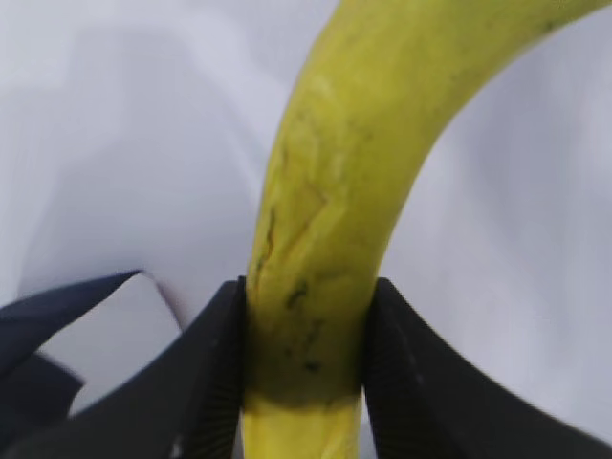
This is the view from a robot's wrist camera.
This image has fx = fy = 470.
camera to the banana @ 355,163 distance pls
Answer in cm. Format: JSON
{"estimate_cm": 8.9}

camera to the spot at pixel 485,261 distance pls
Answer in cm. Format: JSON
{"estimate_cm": 22.6}

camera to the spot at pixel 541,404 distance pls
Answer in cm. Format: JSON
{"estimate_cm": 21.9}

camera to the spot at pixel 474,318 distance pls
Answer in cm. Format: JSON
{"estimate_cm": 22.8}

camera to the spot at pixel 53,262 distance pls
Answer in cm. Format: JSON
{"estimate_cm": 30.8}

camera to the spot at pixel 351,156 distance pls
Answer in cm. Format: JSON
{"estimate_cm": 8.9}

